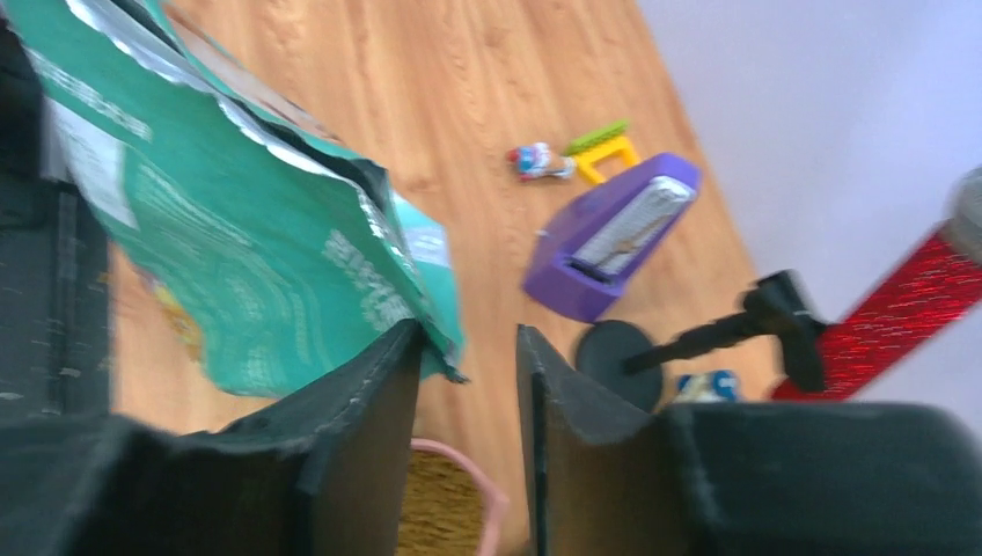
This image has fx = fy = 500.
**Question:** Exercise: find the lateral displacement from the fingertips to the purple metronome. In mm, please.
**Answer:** 110 millimeters right

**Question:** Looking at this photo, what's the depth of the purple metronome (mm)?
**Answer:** 452 millimeters

